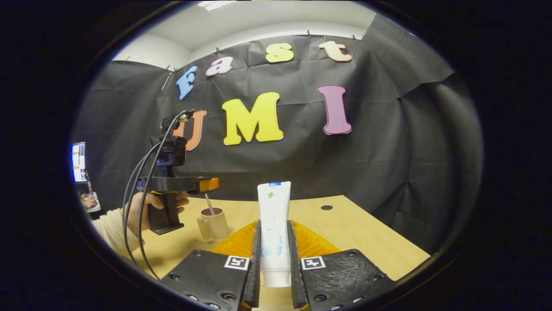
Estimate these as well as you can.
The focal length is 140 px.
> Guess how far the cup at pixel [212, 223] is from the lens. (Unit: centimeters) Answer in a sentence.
The cup at pixel [212, 223] sits 32.0 centimeters from the camera.
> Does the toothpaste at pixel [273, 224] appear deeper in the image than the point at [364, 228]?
no
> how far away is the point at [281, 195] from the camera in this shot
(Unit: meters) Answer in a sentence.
Looking through the camera, the point at [281, 195] is about 0.142 meters away.
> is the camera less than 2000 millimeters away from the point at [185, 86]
yes
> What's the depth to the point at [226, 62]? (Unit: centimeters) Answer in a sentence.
From where the picture was taken, the point at [226, 62] is about 76.4 centimeters away.
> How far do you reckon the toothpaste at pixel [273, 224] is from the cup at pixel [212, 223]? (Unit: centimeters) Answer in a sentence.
The toothpaste at pixel [273, 224] and the cup at pixel [212, 223] sit about 30.0 centimeters from each other.
